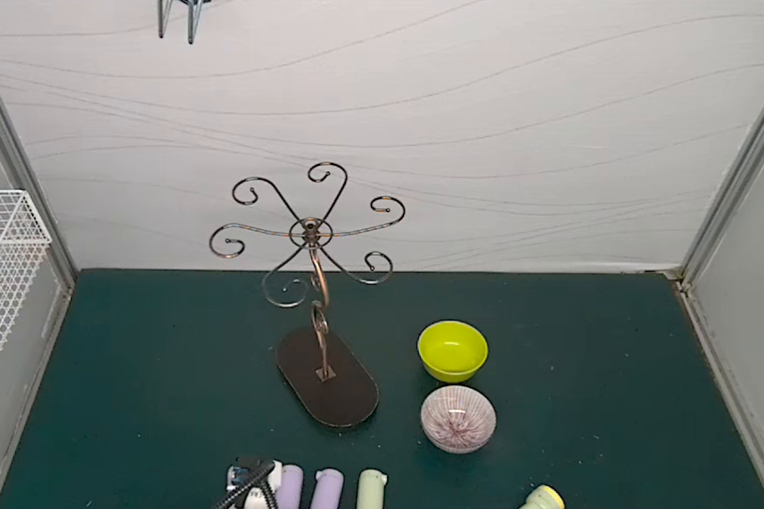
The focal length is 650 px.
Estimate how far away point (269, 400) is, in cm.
107.1
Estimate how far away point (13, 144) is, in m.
1.023
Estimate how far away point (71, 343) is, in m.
1.149
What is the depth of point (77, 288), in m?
1.227
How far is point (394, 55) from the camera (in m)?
0.942
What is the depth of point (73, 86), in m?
0.969
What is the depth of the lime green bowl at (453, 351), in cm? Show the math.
Real span: about 11.5 cm
Edges: (419, 351), (487, 351)
Span in the image = 487 - 419 = 68 px
Distance from the camera = focal length * real span / span in the image = 650 * 11.5 / 68 = 109.9 cm
